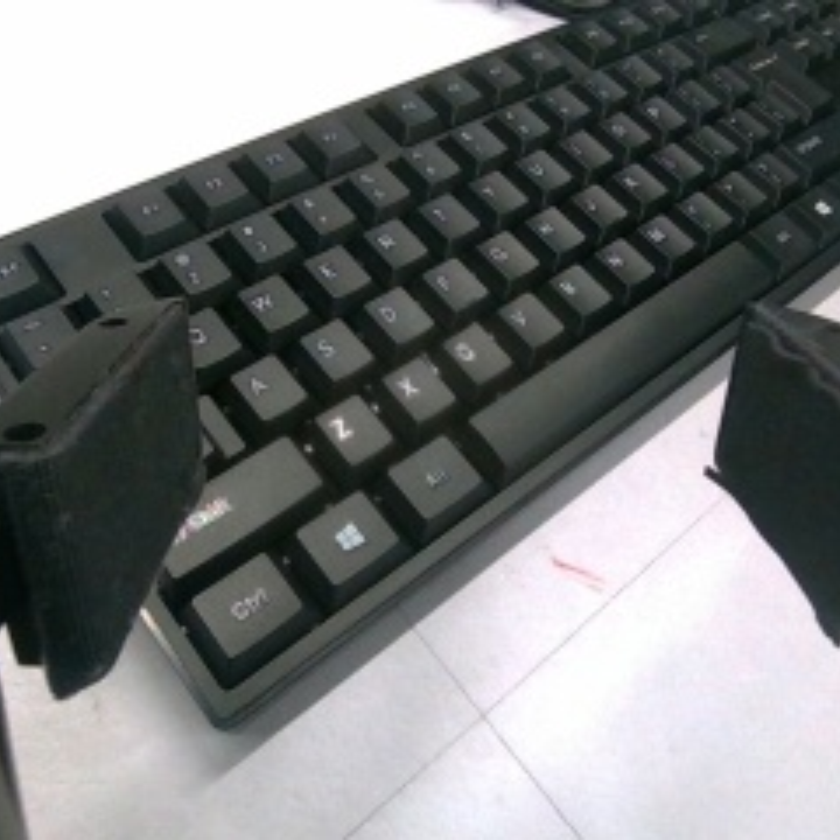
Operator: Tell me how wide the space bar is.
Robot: Around 1.7 cm across.
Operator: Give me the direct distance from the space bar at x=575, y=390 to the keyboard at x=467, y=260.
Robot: About 4.7 cm apart.
